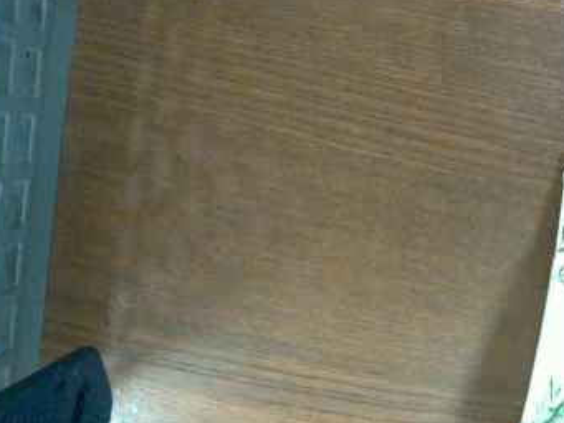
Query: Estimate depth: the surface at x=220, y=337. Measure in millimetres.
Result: 363 mm
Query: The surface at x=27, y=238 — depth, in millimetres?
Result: 357 mm
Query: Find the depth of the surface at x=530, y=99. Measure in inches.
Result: 11.7 in
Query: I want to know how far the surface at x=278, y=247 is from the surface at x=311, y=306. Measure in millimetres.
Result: 43 mm
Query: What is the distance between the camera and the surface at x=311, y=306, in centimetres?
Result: 34.5 cm
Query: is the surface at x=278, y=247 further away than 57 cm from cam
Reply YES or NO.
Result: NO
